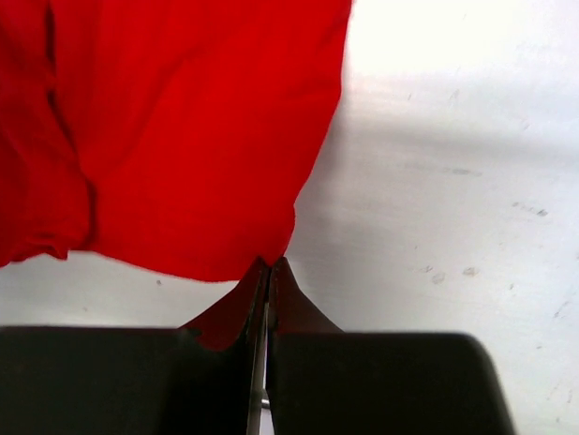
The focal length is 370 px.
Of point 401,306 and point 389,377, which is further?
point 401,306

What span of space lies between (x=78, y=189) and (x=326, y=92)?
0.448 feet

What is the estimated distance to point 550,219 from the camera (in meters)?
0.168

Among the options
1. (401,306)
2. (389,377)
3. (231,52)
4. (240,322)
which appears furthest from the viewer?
(401,306)

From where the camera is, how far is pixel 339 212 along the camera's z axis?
183mm

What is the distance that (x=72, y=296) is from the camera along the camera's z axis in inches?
9.09

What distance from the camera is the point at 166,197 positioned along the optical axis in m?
0.188

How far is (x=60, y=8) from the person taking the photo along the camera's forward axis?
0.160 meters

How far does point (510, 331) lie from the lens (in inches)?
7.59

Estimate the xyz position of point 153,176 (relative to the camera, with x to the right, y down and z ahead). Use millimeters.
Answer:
(-69, -21, 186)

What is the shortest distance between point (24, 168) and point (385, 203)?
0.185 m

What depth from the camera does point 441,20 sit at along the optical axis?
0.482 feet

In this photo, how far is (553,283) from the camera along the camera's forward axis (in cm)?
17.9

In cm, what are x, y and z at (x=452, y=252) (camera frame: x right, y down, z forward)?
(8.1, 1.7, 18.1)

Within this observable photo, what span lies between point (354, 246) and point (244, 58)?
0.337 ft

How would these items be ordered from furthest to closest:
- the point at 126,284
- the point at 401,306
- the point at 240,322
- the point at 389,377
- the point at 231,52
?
the point at 126,284 > the point at 401,306 > the point at 231,52 > the point at 240,322 > the point at 389,377

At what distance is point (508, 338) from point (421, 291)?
55mm

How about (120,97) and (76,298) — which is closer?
(120,97)

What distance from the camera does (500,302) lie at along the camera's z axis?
18.7 centimetres

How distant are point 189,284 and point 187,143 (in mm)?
83

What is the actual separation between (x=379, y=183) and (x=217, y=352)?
0.146 m

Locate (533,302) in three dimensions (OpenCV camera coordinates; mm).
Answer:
(124, 43, 185)

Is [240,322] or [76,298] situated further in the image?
[76,298]
